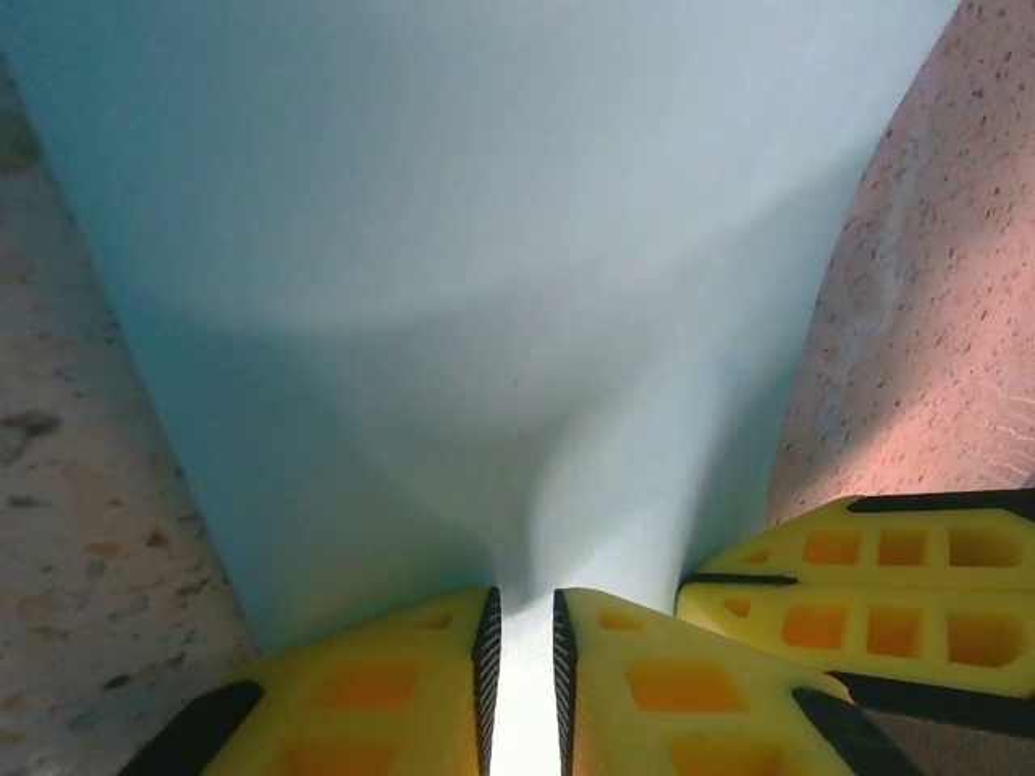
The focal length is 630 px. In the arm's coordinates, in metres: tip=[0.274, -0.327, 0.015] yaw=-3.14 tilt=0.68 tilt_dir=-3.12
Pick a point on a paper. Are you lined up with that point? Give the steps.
Paper: at (487, 243)
Where the gripper would land, going straight down: (514, 606)
Error right in the image ~ -0.004 m
Error up in the image ~ 0.055 m
Image right, in the arm's axes = (cos(yaw), sin(yaw)) = (cos(-3.14), sin(-3.14)) = (-1.000, -0.002)
Image up, in the arm's axes = (-sin(yaw), cos(yaw)) = (0.002, -1.000)
Move = error right * image right + error up * image up = -0.004 * (-1.000, -0.002) + 0.055 * (0.002, -1.000) = (0.004, -0.055) m
Goal = tip + move = (0.274, -0.327) + (0.004, -0.055) = (0.278, -0.382) m
Length of the move = sqrt(0.004**2 + (-0.055)**2) = 0.055 m
Lined up (within 0.02 m)? 0.055 >= 0.02, so no
